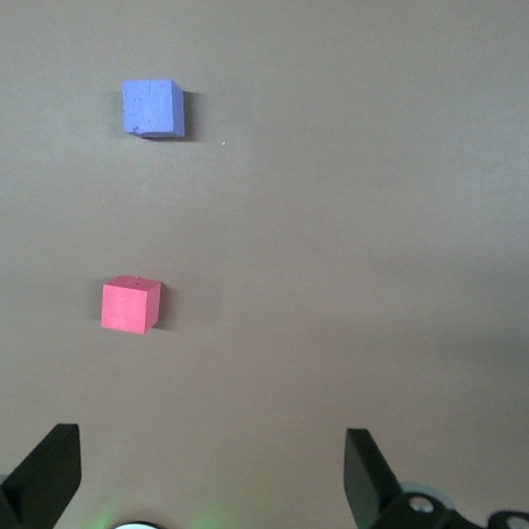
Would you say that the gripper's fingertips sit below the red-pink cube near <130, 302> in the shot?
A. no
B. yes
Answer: B
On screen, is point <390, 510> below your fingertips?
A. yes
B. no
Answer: A
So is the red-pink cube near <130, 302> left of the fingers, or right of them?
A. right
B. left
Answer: B
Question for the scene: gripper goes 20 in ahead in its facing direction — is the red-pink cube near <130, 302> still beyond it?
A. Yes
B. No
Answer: B
